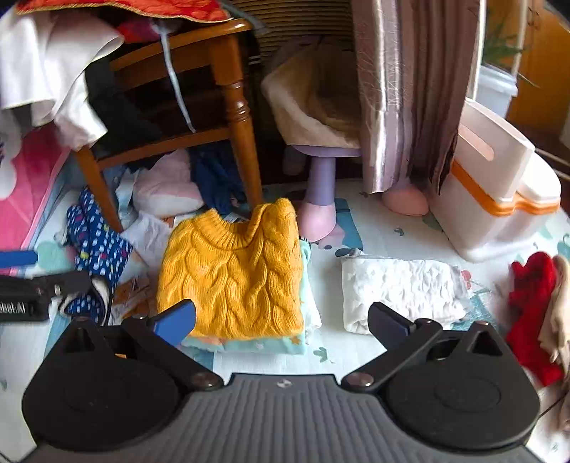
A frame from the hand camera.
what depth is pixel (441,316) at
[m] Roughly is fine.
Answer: 0.43
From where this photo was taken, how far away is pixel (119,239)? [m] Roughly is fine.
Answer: 0.54
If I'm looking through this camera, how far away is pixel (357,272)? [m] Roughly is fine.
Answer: 0.49
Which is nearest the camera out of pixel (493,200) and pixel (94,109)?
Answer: pixel (94,109)
